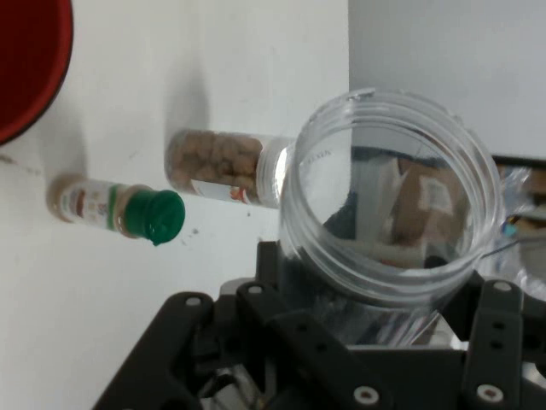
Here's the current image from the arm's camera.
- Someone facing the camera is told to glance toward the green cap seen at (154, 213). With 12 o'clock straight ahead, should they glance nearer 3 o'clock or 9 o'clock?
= 3 o'clock
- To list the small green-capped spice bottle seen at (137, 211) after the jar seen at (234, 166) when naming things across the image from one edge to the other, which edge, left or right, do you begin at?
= right
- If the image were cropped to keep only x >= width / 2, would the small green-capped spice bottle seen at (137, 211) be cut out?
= yes
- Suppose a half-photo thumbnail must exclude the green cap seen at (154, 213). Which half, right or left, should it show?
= right
